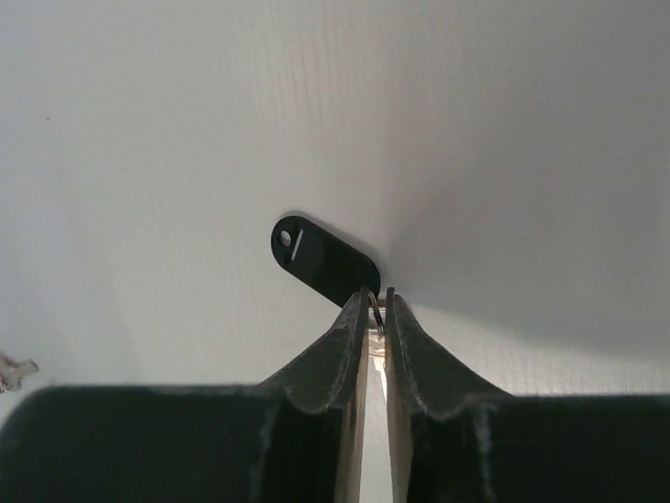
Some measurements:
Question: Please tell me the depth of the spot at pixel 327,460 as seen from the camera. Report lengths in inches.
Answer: 2.0 inches

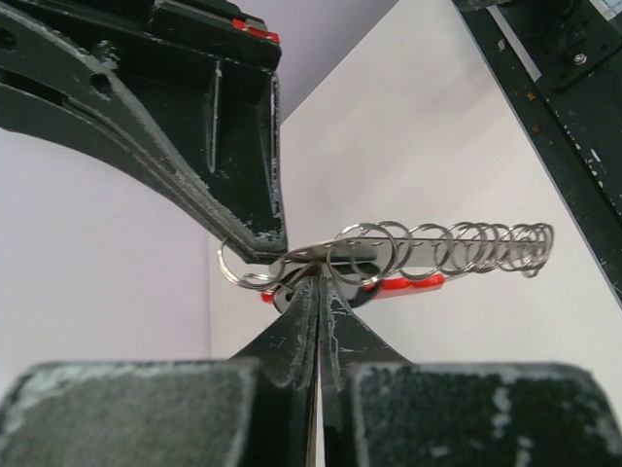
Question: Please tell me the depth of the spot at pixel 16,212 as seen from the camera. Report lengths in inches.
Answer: 30.1 inches

